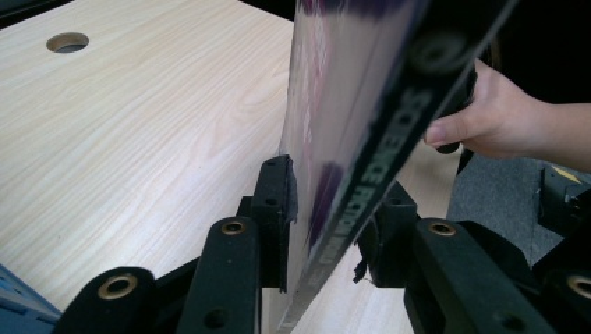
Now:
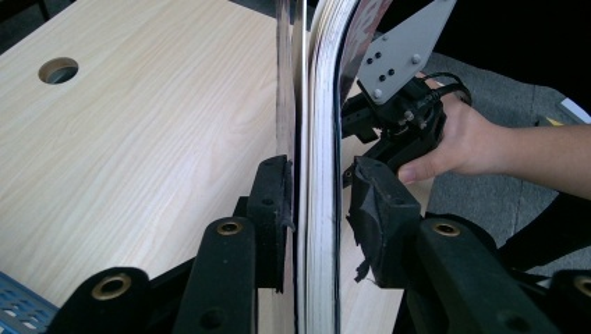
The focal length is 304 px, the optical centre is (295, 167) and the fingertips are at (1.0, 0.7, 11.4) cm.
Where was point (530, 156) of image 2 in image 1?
[572, 129]
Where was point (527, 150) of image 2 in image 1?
[568, 123]
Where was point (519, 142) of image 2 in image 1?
[558, 113]
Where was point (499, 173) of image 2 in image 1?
[535, 149]
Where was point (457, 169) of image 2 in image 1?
[492, 133]
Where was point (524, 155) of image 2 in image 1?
[565, 127]
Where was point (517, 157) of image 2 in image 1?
[558, 129]
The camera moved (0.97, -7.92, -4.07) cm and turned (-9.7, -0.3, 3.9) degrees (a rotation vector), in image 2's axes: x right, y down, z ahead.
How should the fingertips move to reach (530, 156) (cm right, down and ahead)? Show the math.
Same point in image 1: (572, 129)
Lens distortion: small
With the camera's turn undone = (572, 129) rotated by (9.7, 0.3, -3.9) degrees = (582, 55)
Parallax in y = 55 - 156 = -101 px
Pixels from centre = 55 - 167 = -112 px
Depth = (focal length * move down - pixels from centre * move ahead) / parallax = (304 * (-7.92) - (-112) * (-4.07)) / (-101) = (-2407.68 - 455.84) / (-101) = -2863.52 / (-101) = 28.4 cm
Right of the camera: about 22.2 cm
Down from the camera: about -1.0 cm
Offset = (right, down, depth) - fingertips = (22.2, -1.0, 28.4) - (1.0, 0.7, 11.4) = (21.2, -1.7, 17.0) cm
If I closed now, would that point be between the fingertips? no
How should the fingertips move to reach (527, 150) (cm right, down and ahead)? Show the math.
Same point in image 1: (568, 123)
Lens distortion: small
With the camera's turn undone = (568, 123) rotated by (9.7, 0.3, -3.9) degrees = (578, 48)
Parallax in y = 48 - 150 = -102 px
Pixels from centre = 48 - 167 = -119 px
Depth = (focal length * move down - pixels from centre * move ahead) / parallax = (304 * (-7.92) - (-119) * (-4.07)) / (-102) = (-2407.68 - 484.33) / (-102) = -2892.01 / (-102) = 28.4 cm
Right of the camera: about 22.0 cm
Down from the camera: about -1.5 cm
Offset = (right, down, depth) - fingertips = (22.0, -1.5, 28.4) - (1.0, 0.7, 11.4) = (21.0, -2.2, 17.0) cm
If I closed now, would that point be between the fingertips? no
